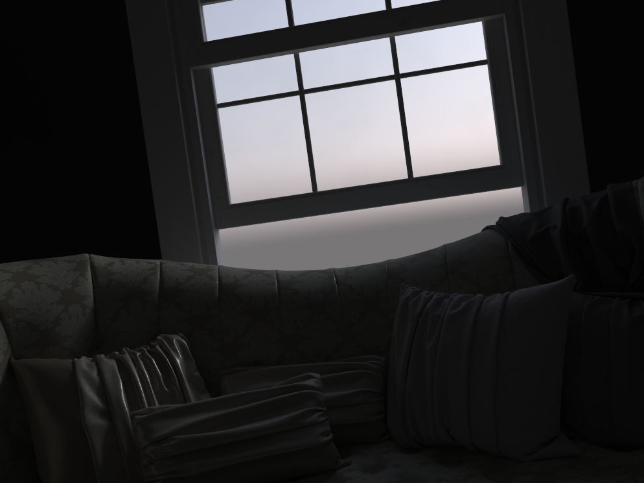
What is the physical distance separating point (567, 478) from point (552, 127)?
152cm

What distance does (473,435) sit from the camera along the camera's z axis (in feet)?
4.84

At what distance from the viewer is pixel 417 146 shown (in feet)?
8.31

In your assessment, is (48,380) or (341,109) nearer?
(48,380)

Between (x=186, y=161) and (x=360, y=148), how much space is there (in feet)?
2.52

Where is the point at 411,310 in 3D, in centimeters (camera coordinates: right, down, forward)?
(27, 21, 172)

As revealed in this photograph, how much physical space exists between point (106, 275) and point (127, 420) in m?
0.59

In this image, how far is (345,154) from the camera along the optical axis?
2567mm

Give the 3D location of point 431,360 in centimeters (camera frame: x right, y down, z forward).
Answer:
(30, 33, 158)

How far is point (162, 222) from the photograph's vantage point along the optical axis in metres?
2.54

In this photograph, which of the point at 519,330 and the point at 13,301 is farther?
the point at 13,301

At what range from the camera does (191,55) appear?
2.55m

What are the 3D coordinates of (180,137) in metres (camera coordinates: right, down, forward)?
(-0.62, -0.46, 2.53)

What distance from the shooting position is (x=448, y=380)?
1.54 metres

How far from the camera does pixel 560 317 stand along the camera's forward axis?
1.50 metres

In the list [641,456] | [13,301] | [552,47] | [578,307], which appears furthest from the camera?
[552,47]

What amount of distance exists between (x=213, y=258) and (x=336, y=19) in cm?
117

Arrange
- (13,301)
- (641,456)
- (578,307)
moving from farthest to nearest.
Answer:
(13,301) > (578,307) > (641,456)

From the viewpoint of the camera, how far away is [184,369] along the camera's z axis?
1.80 meters

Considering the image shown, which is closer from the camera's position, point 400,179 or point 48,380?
point 48,380

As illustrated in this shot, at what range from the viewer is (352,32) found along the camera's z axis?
97.4 inches

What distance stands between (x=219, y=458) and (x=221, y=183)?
1443mm

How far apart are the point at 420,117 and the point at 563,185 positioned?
2.17 ft
